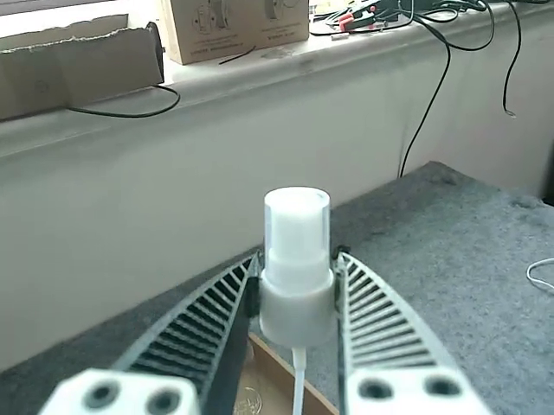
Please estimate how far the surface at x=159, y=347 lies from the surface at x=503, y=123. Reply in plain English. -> The distance is about 94.5 centimeters.
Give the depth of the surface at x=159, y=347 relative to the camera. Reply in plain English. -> Somewhere near 9.1 centimeters.
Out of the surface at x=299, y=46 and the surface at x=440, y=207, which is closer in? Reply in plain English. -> That would be the surface at x=299, y=46.
